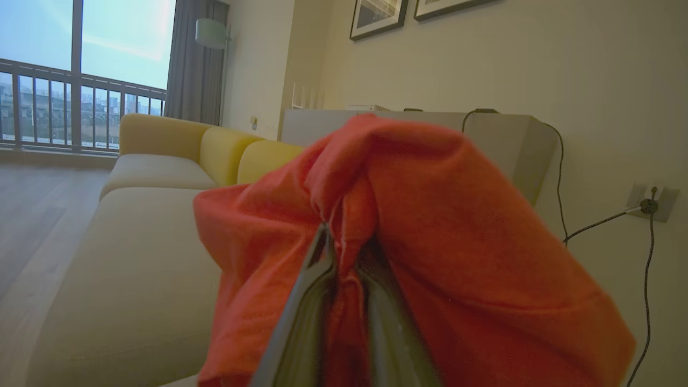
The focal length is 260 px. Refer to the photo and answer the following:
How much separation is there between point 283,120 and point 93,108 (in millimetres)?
1957

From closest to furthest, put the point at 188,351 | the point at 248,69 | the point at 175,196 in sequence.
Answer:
the point at 188,351 → the point at 175,196 → the point at 248,69

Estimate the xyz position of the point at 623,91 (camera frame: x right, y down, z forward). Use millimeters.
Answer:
(717, -239, 630)

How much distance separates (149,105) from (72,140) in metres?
0.683

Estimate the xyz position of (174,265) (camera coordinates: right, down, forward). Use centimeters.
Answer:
(-41.6, 20.0, 64.5)

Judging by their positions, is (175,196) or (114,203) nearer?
(114,203)

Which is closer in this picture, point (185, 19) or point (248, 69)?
point (248, 69)

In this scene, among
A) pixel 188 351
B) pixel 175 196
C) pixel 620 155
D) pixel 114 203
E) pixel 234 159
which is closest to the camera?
pixel 188 351

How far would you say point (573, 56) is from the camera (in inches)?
28.06

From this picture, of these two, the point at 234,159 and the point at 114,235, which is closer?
the point at 114,235

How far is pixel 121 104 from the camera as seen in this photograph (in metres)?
2.321

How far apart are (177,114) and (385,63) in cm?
217.7

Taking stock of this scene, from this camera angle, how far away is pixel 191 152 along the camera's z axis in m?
1.985

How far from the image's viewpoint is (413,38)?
1141 millimetres

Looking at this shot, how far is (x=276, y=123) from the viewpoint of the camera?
5.343ft

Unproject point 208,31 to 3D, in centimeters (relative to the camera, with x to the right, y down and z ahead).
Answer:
(-116.7, -133.2, 225.1)

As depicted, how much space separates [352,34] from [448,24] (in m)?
0.572

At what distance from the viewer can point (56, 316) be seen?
0.444 m

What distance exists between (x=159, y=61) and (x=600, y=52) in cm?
310.5

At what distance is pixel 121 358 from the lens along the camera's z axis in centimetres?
42.4

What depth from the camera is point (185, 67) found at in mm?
2481

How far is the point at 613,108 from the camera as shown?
2.116ft

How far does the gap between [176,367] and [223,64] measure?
277.3 cm
